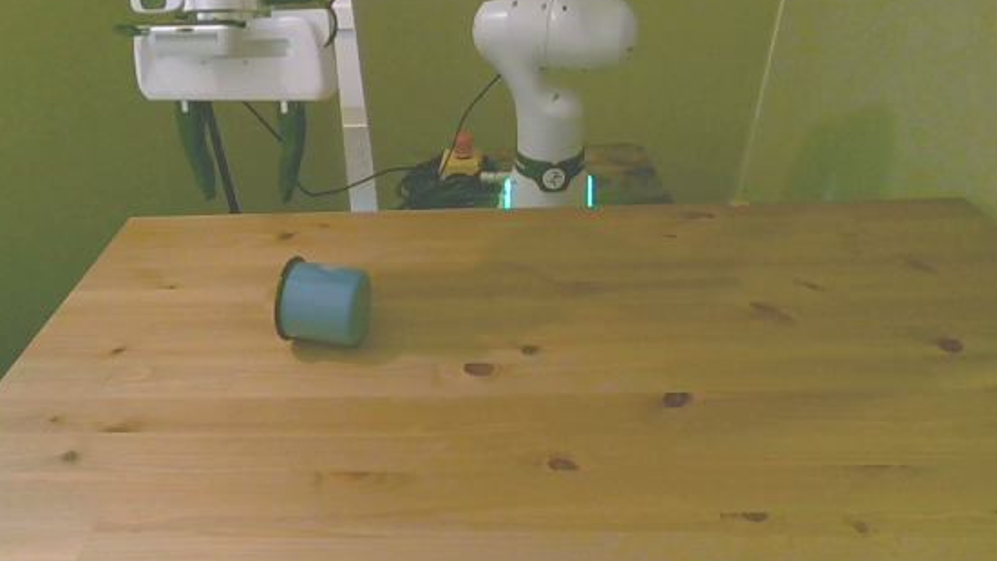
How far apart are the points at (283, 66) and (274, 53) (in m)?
0.014
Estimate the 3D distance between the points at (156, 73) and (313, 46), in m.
0.170
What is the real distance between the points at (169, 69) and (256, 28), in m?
0.105
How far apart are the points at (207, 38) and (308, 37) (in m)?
0.106
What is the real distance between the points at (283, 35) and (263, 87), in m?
0.052
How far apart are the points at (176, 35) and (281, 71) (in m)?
0.112
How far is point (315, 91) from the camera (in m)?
0.646
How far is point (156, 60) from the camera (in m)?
0.681
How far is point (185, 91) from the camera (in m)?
0.683
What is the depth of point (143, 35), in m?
0.673
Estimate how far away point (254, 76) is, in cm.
65.7
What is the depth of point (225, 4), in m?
0.624
